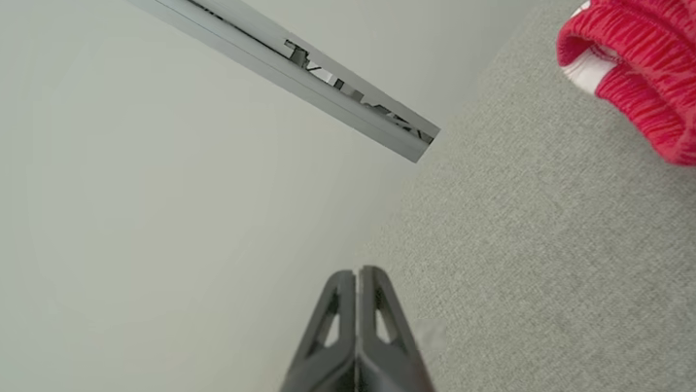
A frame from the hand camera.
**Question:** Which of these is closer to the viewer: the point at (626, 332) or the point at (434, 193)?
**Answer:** the point at (626, 332)

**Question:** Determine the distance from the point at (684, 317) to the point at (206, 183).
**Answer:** 68.6 cm

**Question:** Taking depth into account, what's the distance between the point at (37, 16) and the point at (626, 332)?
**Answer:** 75.1 cm

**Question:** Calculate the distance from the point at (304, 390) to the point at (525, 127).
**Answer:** 26.0 cm

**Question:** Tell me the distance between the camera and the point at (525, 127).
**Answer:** 29.5 cm

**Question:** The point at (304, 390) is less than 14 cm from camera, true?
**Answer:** yes

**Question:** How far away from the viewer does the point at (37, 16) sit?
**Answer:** 64.3 cm

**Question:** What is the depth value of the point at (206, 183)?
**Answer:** 75.1 cm

